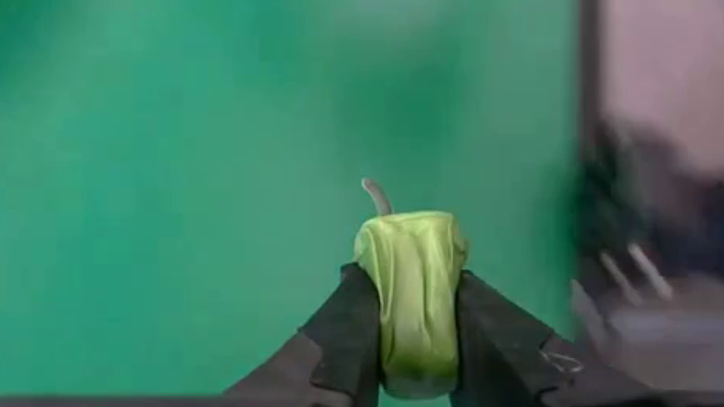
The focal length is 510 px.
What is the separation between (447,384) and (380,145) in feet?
0.597

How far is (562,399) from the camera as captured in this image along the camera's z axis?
0.056 m

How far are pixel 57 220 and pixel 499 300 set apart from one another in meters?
0.217

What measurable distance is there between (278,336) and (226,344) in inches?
0.88

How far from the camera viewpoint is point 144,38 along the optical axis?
268 millimetres

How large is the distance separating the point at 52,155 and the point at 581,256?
0.256 m

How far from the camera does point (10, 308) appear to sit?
21.7 cm

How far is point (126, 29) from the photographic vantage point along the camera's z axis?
269mm

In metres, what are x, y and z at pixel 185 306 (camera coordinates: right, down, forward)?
(-0.077, 0.045, 0.224)

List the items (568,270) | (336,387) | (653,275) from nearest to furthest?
(336,387) < (653,275) < (568,270)

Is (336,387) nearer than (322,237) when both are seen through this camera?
Yes

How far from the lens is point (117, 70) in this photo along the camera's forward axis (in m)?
0.260

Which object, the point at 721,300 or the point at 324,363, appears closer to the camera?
the point at 324,363

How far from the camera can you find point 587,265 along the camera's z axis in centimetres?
24.0

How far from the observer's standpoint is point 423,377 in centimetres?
8.6

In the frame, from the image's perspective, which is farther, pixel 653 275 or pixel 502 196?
pixel 502 196

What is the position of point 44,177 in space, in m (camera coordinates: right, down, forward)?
(-0.148, -0.012, 0.237)

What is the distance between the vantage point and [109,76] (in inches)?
10.17

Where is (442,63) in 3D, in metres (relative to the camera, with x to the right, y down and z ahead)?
(0.044, -0.077, 0.280)

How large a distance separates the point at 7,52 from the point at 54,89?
3.4 centimetres

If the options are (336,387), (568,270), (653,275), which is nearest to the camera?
(336,387)

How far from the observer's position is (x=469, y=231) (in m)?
0.248

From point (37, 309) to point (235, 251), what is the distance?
8.6 centimetres
